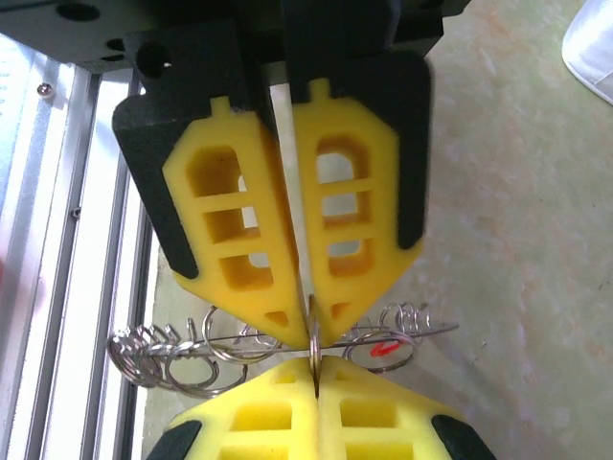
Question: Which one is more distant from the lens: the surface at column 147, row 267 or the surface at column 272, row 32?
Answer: The surface at column 147, row 267

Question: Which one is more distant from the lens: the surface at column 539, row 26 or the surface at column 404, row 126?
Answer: The surface at column 539, row 26

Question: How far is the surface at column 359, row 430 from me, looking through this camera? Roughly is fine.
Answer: Roughly 6cm

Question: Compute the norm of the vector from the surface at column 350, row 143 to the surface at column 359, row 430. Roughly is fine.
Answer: Roughly 5cm

